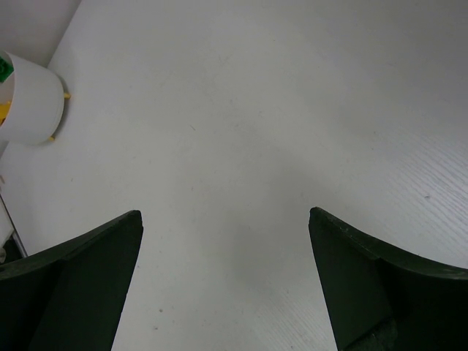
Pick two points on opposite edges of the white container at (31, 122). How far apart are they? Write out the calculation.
Real size: about 14.0 cm
Edges: (31, 143), (33, 63)
Size in pixels = sqrt((33 - 31)^2 + (143 - 63)^2) = 80 px
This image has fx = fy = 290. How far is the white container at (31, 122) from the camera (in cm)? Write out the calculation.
Depth = focal length * real size / size in pixels = 290 * 14.0 / 80 = 50.8 cm
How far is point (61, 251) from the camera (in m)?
0.091
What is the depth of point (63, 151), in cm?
53.1
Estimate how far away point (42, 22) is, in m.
0.543
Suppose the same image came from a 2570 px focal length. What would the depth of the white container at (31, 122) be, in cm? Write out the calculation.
Depth = focal length * real size / size in pixels = 2570 * 14.0 / 80 = 449.8 cm
